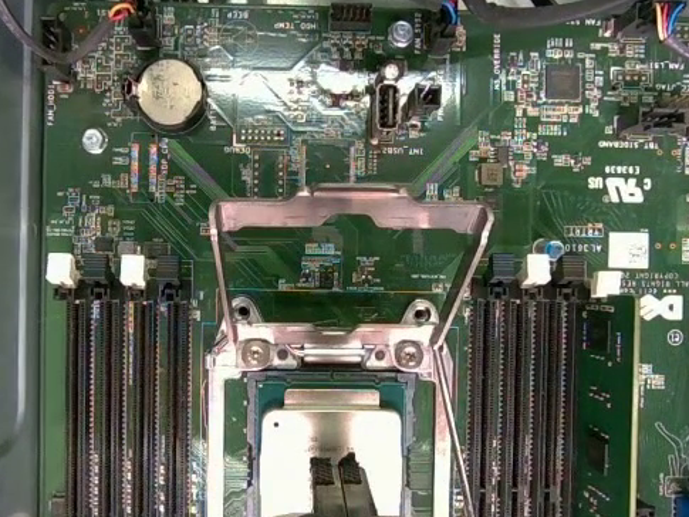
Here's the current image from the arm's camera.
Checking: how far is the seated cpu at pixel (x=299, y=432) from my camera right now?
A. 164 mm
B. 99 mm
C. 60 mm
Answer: A. 164 mm
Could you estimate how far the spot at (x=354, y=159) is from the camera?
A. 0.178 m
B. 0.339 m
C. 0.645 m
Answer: A. 0.178 m
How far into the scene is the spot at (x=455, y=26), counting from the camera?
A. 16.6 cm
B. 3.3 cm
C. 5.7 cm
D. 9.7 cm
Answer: A. 16.6 cm
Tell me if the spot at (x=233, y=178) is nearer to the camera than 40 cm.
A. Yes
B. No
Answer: A. Yes
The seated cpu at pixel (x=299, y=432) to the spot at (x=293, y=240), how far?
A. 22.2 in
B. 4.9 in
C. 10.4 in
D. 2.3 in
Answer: D. 2.3 in
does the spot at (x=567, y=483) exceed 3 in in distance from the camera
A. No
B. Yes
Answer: B. Yes
